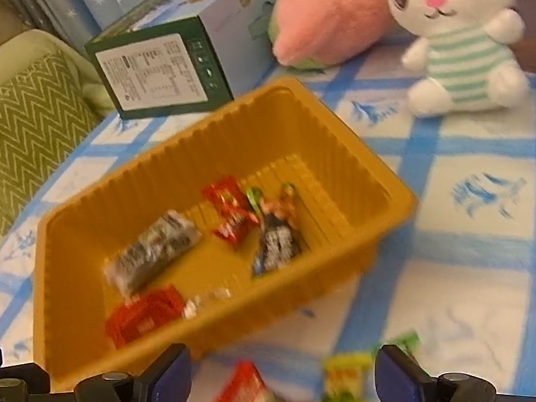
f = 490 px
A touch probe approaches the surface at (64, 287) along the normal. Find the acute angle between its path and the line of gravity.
Approximately 76°
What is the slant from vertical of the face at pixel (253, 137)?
Approximately 14°
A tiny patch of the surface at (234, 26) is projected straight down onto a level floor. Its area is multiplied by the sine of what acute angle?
Approximately 2°
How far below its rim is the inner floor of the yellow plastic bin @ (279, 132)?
Approximately 6.6 cm
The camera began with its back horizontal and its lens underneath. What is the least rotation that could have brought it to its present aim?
Approximately 52°
